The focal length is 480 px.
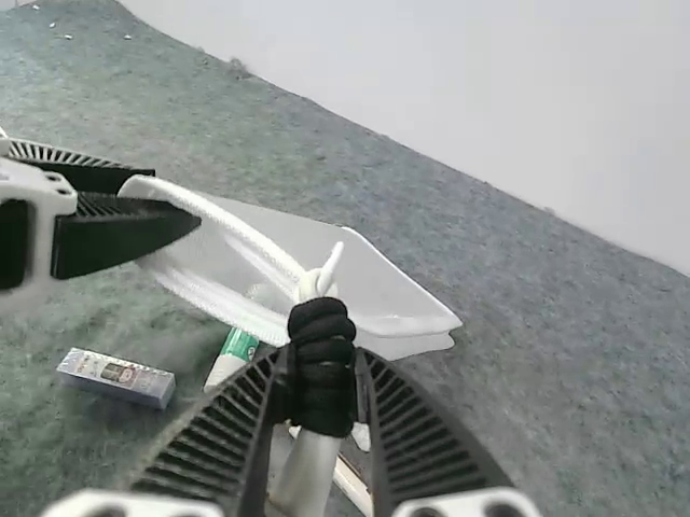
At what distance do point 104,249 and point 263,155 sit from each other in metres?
0.340

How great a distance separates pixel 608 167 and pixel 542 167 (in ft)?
0.205

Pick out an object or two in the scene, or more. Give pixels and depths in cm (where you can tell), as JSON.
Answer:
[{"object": "black knotted zipper-pull cord", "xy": [320, 345]}, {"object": "pale wall", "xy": [485, 97], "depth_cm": 51.1}, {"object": "green-and-white glue stick", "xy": [235, 353], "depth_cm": 30.1}, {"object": "pouch", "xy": [356, 275]}]

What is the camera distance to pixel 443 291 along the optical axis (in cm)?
41.5

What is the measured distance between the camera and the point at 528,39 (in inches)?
18.23

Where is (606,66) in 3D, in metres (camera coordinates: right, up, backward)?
(0.228, 0.176, -0.444)

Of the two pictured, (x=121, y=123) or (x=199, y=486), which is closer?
(x=199, y=486)

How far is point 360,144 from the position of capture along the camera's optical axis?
559 millimetres

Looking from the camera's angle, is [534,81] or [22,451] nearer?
[22,451]

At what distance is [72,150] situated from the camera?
0.443 m

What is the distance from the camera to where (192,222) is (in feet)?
0.725

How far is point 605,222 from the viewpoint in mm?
520

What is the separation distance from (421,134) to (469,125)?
0.192ft

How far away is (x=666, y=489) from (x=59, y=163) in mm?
411

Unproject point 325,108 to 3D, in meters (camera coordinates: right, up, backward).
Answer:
(-0.038, 0.188, -0.607)

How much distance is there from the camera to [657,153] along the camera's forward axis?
0.462 metres

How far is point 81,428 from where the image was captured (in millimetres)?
264

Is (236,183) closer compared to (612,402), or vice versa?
(612,402)
